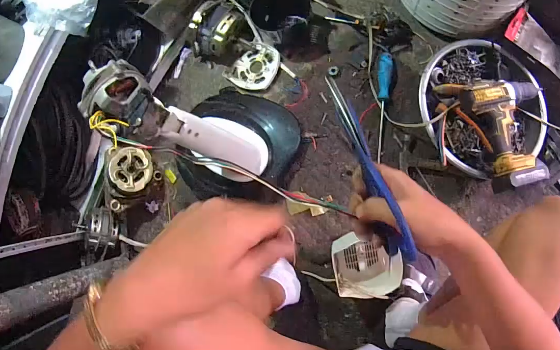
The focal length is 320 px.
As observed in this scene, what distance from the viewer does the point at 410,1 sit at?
582 millimetres

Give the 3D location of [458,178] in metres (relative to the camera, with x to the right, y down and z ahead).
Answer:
(0.394, -0.004, 0.636)

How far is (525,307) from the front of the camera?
0.773ft

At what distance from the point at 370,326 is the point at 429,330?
0.259 m

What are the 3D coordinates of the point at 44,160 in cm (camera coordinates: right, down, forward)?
(-54.4, -5.8, 59.5)

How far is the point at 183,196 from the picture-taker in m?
0.791

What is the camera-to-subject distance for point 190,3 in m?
0.681

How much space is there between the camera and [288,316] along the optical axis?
72.8 cm

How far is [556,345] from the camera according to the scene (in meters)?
0.213

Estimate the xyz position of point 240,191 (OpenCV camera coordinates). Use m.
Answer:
(-0.084, 0.034, 0.685)

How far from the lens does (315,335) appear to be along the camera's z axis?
0.698 m

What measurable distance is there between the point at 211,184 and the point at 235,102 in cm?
20.0

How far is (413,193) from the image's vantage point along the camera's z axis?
0.920 feet

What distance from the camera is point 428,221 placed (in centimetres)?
26.5
